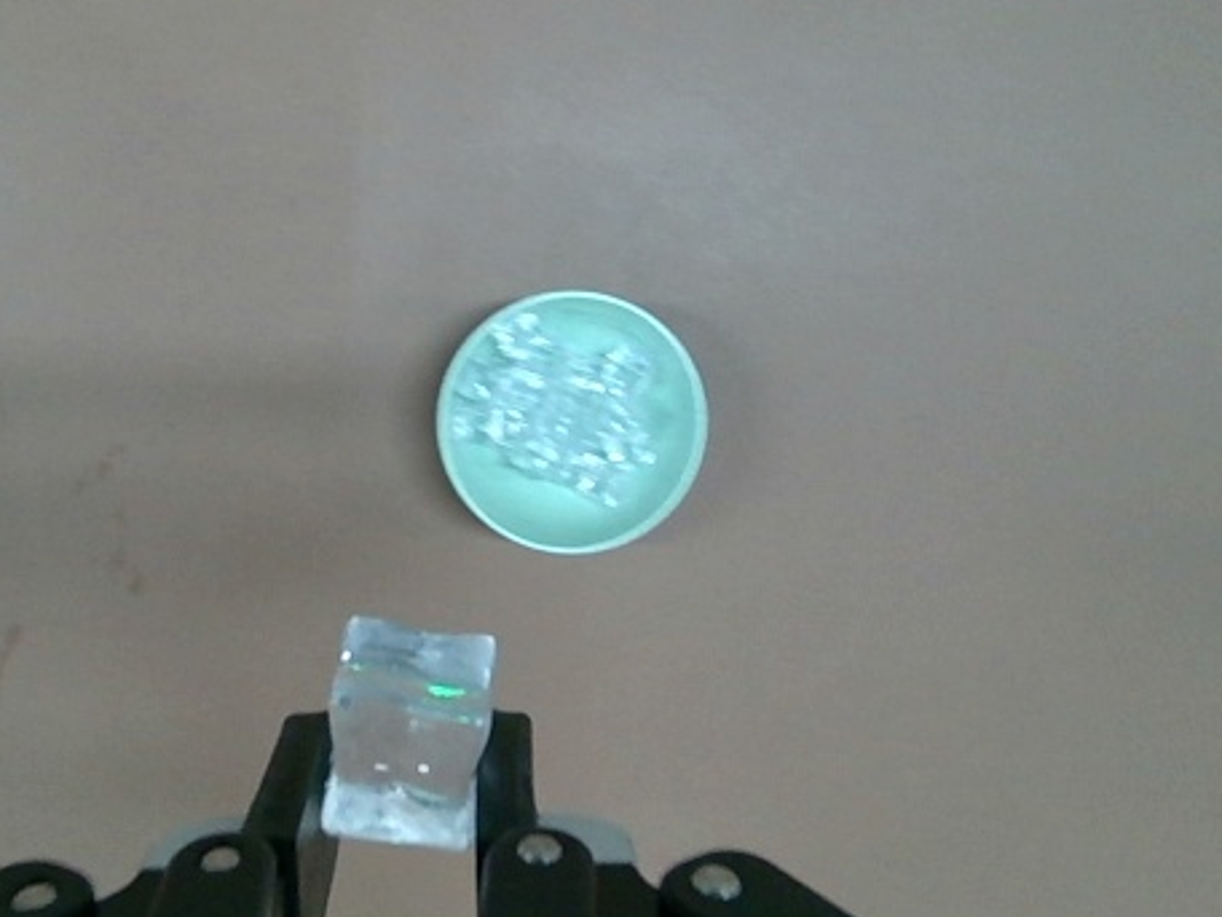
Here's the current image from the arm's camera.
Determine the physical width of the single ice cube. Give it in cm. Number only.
2.2
